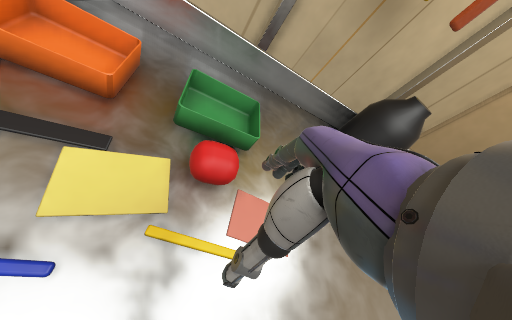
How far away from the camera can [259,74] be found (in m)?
0.548

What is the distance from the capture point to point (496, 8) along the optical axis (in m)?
0.757

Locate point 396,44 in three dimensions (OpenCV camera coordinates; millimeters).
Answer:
(670, -551, 870)

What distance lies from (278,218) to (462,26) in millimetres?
1297

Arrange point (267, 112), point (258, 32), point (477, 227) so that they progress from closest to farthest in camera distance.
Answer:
point (477, 227), point (267, 112), point (258, 32)

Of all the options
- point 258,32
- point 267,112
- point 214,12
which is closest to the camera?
point 267,112

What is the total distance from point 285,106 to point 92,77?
0.474m

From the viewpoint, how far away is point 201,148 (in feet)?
0.903

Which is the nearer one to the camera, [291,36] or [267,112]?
[267,112]

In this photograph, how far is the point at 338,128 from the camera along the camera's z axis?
723 millimetres

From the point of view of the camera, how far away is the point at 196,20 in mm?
441

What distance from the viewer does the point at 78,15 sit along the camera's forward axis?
0.298m

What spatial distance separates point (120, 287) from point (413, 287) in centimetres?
25.9

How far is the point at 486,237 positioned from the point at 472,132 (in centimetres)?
168.6

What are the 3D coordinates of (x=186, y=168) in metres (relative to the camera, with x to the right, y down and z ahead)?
(-0.115, 0.014, 0.303)

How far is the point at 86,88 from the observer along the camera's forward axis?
275 mm

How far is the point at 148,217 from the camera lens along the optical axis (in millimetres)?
240

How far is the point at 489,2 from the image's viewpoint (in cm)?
73.5

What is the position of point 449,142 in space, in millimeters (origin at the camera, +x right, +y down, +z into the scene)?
(1262, -114, 1190)

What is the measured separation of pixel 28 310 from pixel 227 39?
558mm

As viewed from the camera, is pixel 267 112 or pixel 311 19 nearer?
pixel 267 112

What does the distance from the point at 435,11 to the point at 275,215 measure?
1197 mm

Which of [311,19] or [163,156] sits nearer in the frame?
[163,156]
